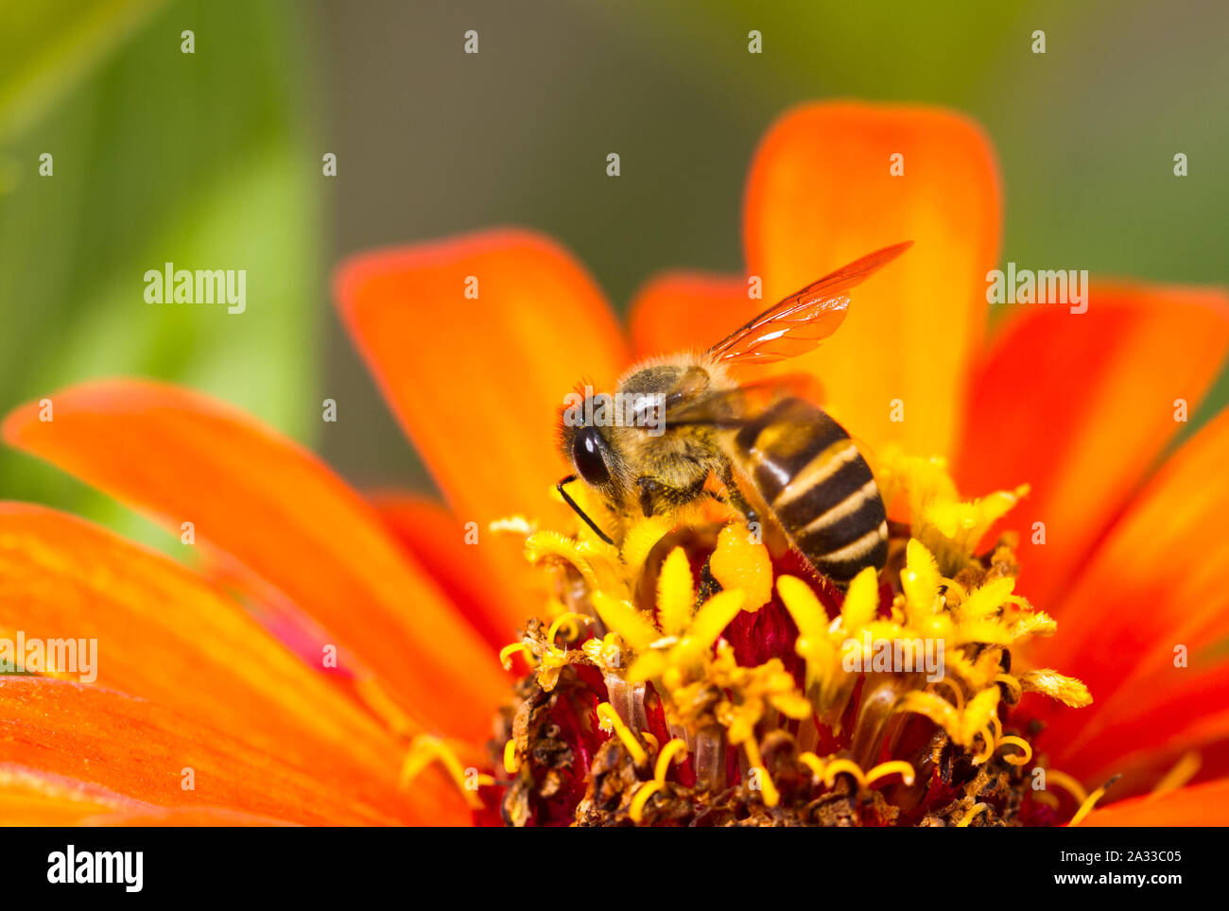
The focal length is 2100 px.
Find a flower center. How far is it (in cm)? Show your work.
Position in the image: (782, 678)
Opposite edges: (516, 693), (1077, 682)
Size in pixels = sqrt((1077 - 516)^2 + (693 - 682)^2) = 561 px
Real size: about 1.9 cm
Distance from the camera = focal length * real size / size in pixels = 2100 * 1.9 / 561 = 7.1 cm
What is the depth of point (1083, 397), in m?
0.08
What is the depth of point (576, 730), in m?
0.07
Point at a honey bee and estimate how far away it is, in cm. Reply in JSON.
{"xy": [741, 436], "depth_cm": 7.1}
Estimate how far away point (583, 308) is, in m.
0.09
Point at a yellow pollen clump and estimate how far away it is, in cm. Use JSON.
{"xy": [742, 565], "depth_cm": 7.1}
